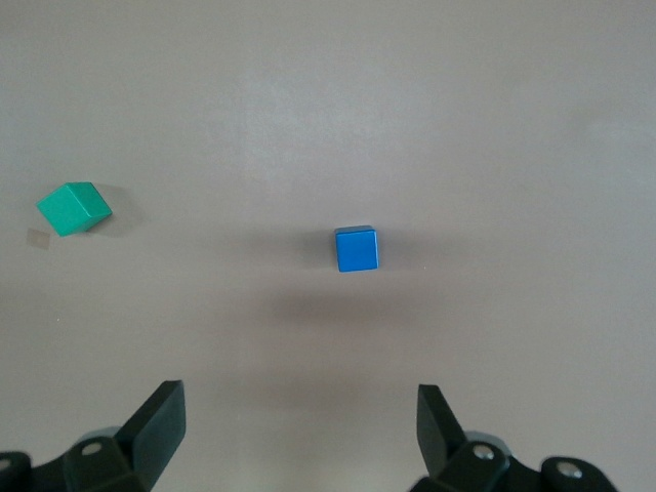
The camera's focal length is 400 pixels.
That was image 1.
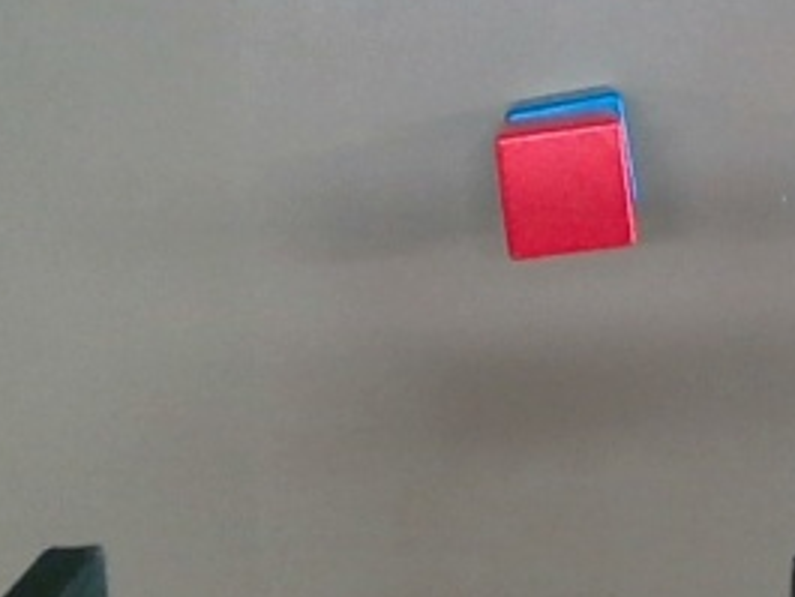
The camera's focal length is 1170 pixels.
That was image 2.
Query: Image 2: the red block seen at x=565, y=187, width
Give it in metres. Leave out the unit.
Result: 0.048
